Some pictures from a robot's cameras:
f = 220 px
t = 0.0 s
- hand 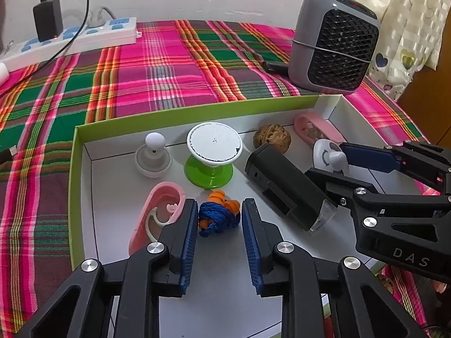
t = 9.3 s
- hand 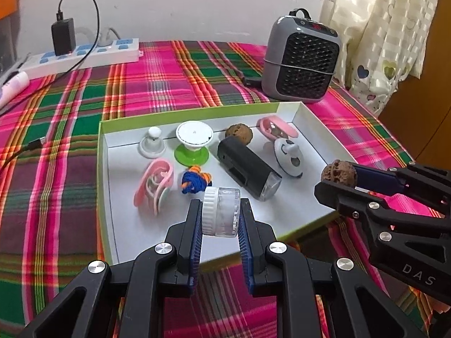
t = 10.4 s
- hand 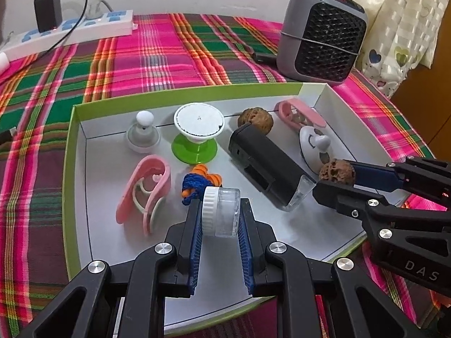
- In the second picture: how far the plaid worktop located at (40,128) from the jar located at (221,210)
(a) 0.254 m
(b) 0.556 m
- a
